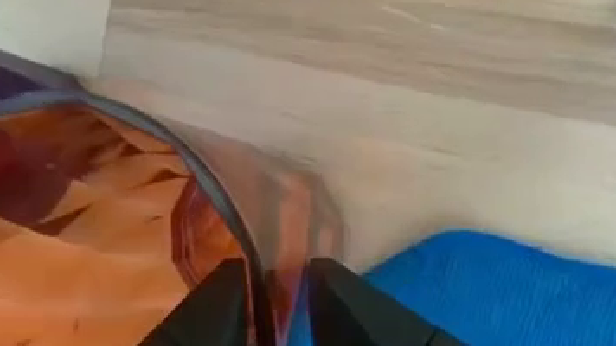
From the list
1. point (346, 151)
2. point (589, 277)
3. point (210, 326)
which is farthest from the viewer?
point (346, 151)

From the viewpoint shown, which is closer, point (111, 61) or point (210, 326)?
point (210, 326)

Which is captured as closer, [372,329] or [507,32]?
[372,329]

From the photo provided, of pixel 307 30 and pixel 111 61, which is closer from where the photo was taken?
pixel 307 30

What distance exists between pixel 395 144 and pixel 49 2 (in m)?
0.161

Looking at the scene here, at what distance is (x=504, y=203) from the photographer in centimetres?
18.7

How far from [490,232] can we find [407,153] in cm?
3.7

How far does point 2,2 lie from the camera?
0.239m

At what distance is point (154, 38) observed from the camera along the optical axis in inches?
8.59

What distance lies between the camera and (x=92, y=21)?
226mm

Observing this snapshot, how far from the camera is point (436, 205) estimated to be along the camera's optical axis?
0.192m

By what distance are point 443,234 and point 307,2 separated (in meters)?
0.093

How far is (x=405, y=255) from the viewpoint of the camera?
191 mm

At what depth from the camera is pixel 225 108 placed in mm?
211

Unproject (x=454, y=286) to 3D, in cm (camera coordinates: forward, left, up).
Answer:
(18.8, -4.7, -3.7)

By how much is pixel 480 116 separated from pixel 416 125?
0.020m

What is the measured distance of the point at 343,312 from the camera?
0.080 meters

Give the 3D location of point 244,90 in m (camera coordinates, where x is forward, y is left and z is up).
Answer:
(0.209, 0.024, 0.031)

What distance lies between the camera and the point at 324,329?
90 mm

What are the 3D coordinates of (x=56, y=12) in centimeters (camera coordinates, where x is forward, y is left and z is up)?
(23.1, 11.0, 7.0)

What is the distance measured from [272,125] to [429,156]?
5.6cm

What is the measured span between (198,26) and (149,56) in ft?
0.079

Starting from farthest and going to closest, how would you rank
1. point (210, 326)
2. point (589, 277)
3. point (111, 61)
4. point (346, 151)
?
point (111, 61), point (346, 151), point (589, 277), point (210, 326)
